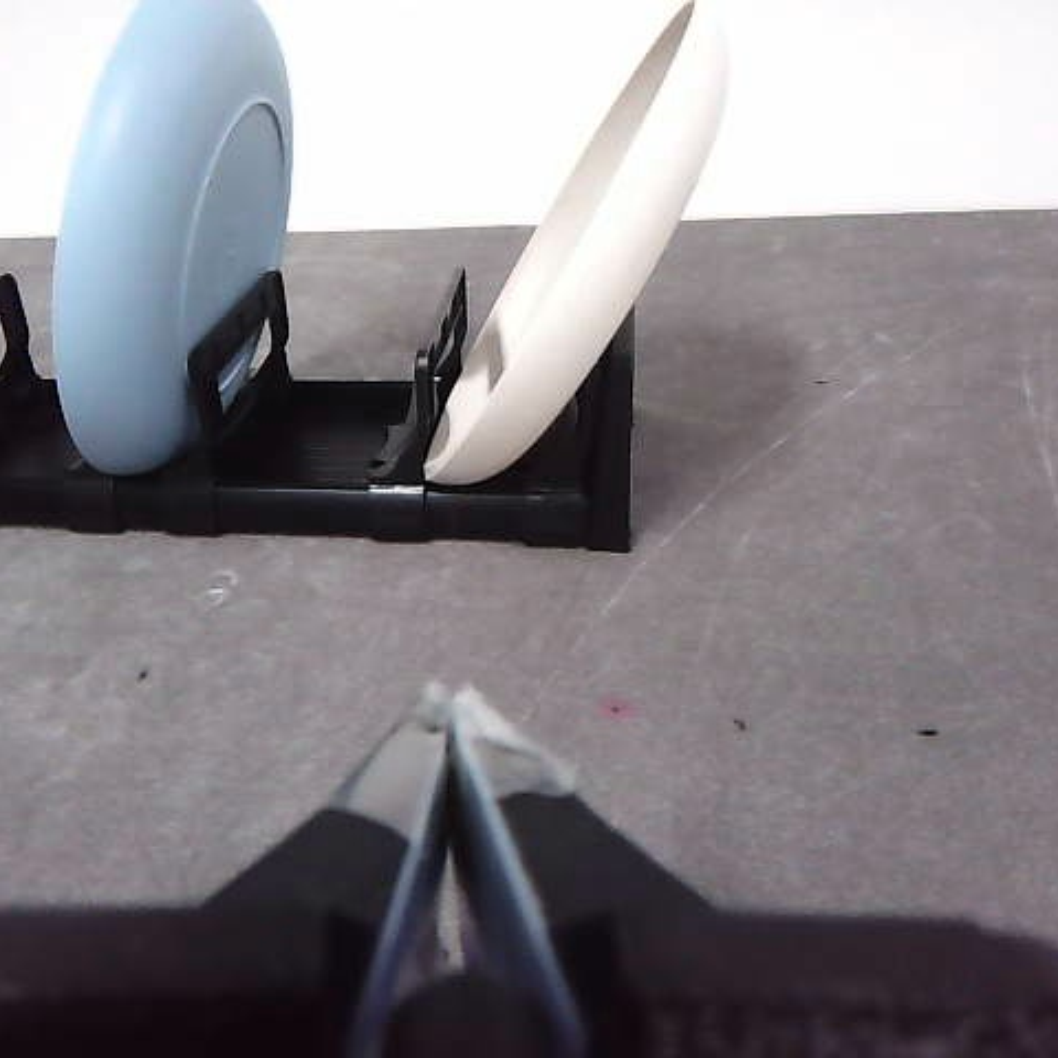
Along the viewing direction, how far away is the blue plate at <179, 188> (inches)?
12.8 inches
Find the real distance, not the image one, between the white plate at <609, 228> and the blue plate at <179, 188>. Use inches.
5.6 inches
